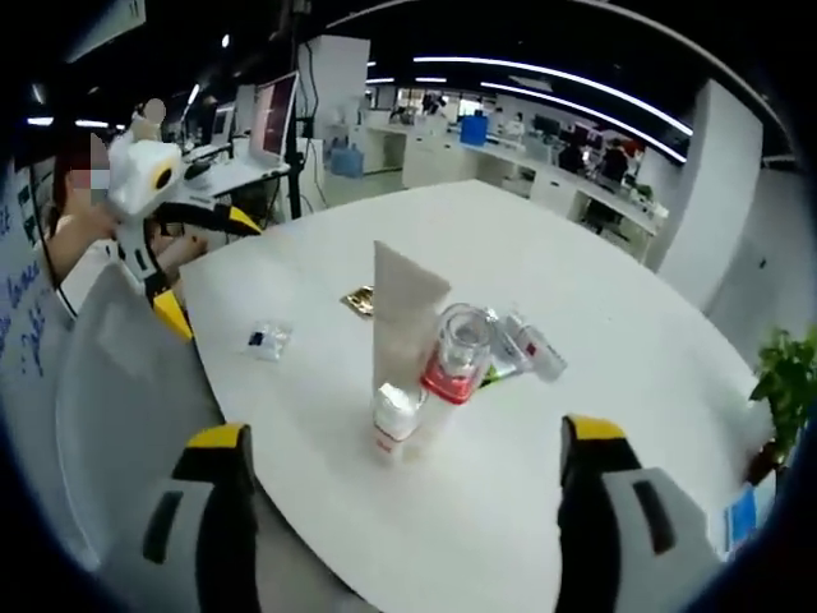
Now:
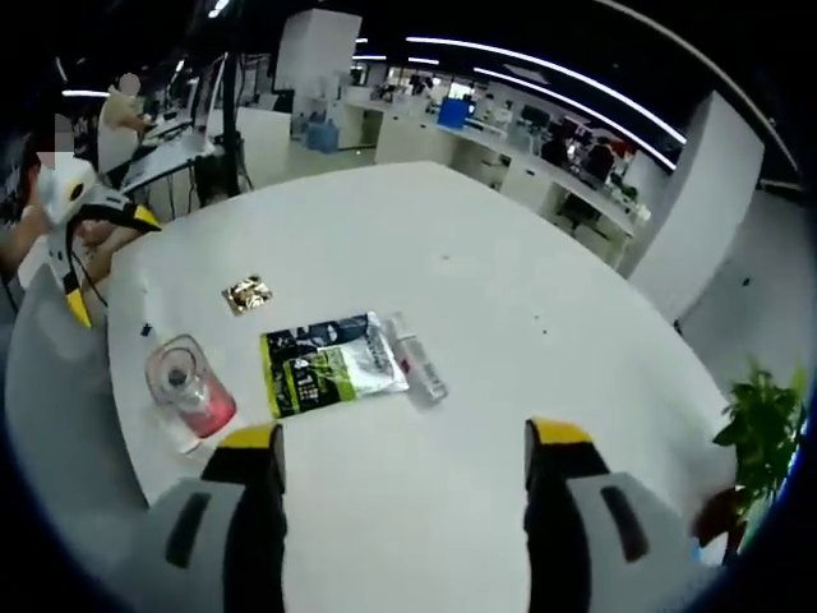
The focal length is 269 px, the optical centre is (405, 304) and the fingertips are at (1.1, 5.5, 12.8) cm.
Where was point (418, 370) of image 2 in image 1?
[544, 350]
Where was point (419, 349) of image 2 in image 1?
[538, 334]
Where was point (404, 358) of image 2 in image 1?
[528, 343]
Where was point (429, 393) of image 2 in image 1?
[552, 369]
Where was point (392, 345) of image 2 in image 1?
[515, 335]
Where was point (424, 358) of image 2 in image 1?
[544, 341]
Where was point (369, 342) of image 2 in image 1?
[496, 334]
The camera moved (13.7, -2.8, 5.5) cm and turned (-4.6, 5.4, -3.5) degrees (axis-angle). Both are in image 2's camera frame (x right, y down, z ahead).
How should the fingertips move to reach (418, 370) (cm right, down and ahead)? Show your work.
Same point in image 1: (544, 350)
Lens distortion: too large to triangulate
Depth by eye ≈ 28.8 cm
Right of the camera ≈ 1.4 cm
Down from the camera ≈ 7.3 cm
Offset = (right, down, depth) - fingertips = (1.4, 7.3, 28.8) - (1.1, 5.5, 12.8) = (0.3, 1.8, 16.0) cm
Between the fingers? no
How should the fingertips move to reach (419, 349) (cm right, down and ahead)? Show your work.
Same point in image 1: (538, 334)
Lens distortion: too large to triangulate
Depth by eye ≈ 30.8 cm
Right of the camera = (x - centre x) * depth / focal length = (419 - 405) * 30.8 / 269 = 1.6 cm
Down from the camera = (y - centre y) * depth / focal length = (349 - 304) * 30.8 / 269 = 5.2 cm
Offset = (right, down, depth) - fingertips = (1.6, 5.2, 30.8) - (1.1, 5.5, 12.8) = (0.5, -0.3, 18.0) cm
Between the fingers? no
